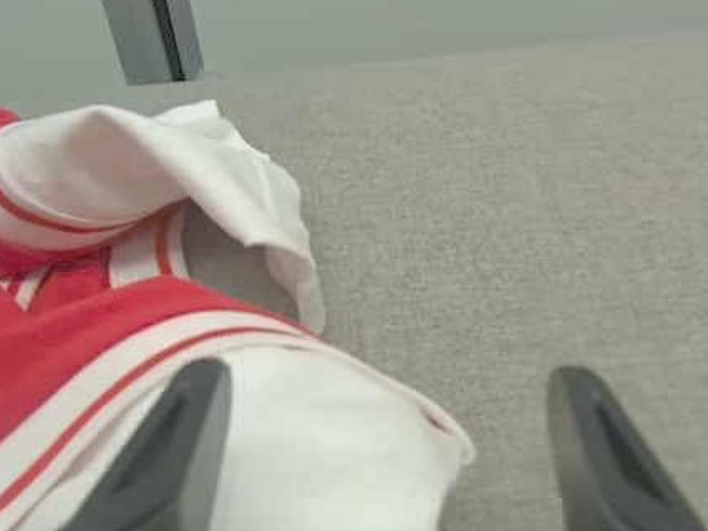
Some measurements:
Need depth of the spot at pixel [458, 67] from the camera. 37.4 centimetres.
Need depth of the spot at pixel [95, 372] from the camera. 14.9 centimetres.
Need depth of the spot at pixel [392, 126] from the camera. 31.6 centimetres.
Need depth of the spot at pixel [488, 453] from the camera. 17.6 centimetres.
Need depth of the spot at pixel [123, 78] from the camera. 68.6 centimetres.
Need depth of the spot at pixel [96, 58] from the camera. 67.7 centimetres.
